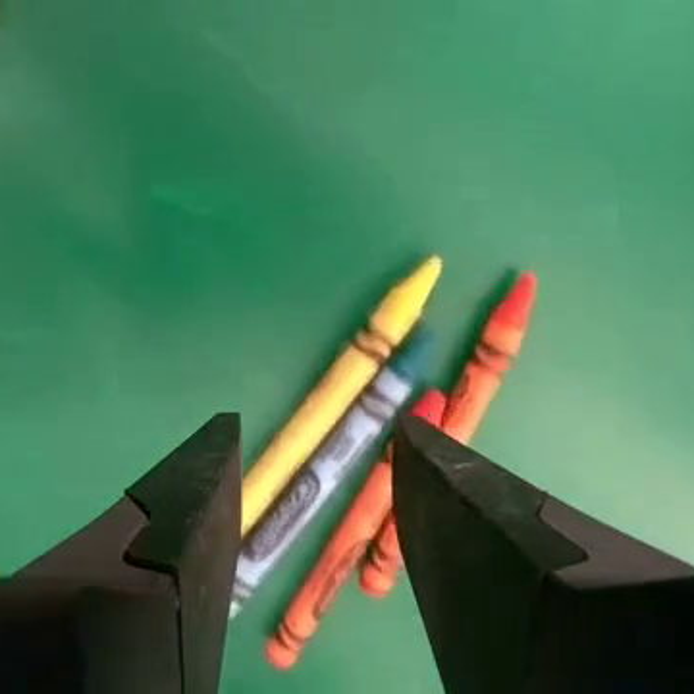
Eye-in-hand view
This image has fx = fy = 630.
Taking the yellow crayon located at (396,317) as the starting point, is the blue crayon located at (353,440) up or down in the frame?
Answer:
down
In which horizontal direction in the image should the gripper be moved to increase its clearance from the blue crayon located at (353,440)?
Answer:
left
In which horizontal direction in the image should the gripper be moved to increase its clearance from the yellow crayon located at (396,317)?
Answer:
left
